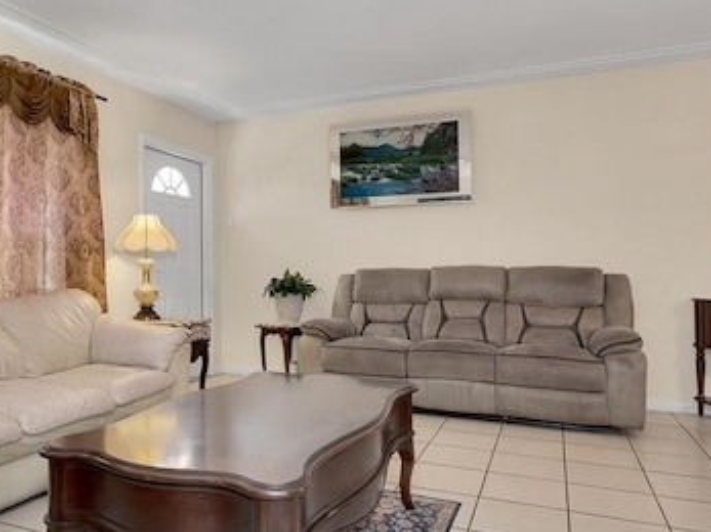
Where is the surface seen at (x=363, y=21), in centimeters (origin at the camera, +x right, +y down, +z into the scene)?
(2, -148, 385)

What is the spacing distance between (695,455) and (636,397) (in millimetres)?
435

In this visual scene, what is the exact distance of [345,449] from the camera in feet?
5.36

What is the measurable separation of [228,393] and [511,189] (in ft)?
11.1

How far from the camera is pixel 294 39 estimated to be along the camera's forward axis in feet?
13.3

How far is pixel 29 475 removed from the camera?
7.56 ft

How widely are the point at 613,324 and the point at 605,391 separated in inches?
28.5

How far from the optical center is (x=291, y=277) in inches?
209

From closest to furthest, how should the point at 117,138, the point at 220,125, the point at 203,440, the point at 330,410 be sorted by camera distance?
the point at 203,440
the point at 330,410
the point at 117,138
the point at 220,125

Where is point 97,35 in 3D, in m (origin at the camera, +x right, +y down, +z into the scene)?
(-1.65, -1.46, 3.79)

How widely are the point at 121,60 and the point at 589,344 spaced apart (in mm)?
3686

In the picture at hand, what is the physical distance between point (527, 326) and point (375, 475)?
2.91 metres

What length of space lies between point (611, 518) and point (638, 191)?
2891mm

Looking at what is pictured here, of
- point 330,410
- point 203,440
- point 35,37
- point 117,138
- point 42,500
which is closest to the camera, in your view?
point 203,440

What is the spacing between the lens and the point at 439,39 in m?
4.20

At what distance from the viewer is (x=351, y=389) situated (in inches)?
94.1

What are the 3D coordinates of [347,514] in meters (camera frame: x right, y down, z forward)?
(-0.03, 0.69, 1.63)

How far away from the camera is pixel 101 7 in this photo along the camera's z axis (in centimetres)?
343

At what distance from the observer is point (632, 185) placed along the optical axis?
15.5 feet

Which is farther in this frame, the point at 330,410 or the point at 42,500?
the point at 42,500

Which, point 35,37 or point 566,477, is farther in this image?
point 35,37

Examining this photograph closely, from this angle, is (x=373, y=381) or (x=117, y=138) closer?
(x=373, y=381)

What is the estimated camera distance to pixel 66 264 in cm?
376
